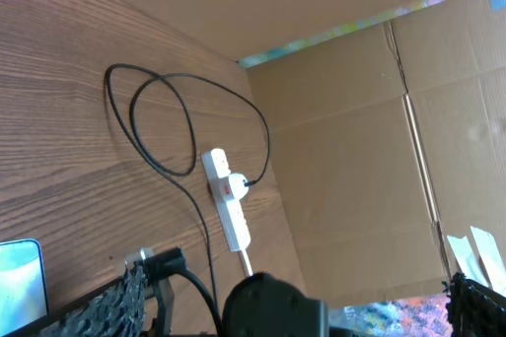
Question: In the direction the gripper is pointing, how far off is the phone?
a: 3.5 inches
b: 10.9 inches
c: 5.1 inches
d: 7.4 inches
Answer: c

Question: Before grasping the phone, should you move the gripper right?
a: Yes
b: No
Answer: b

